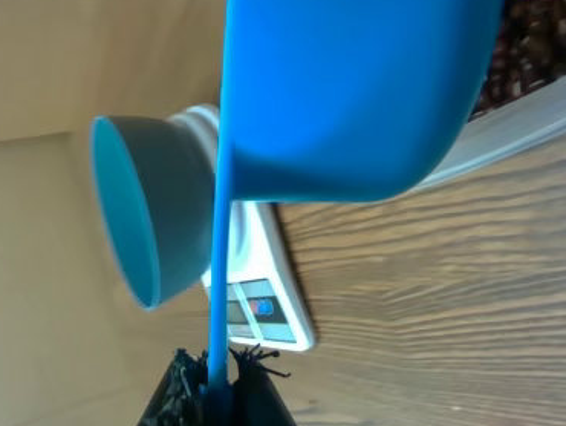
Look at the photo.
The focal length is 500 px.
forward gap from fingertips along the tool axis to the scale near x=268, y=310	10.4 in.
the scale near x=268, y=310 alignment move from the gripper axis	Right 1.1 in / down 7.1 in.
